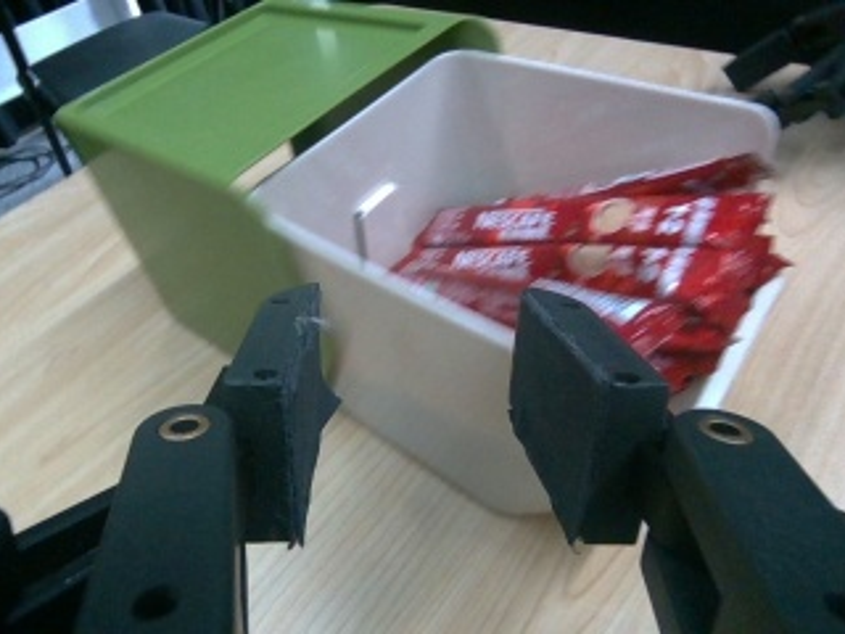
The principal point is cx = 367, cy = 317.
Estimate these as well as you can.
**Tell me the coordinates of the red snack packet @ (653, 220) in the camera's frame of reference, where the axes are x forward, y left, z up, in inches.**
(7.9, -4.0, 1.3)

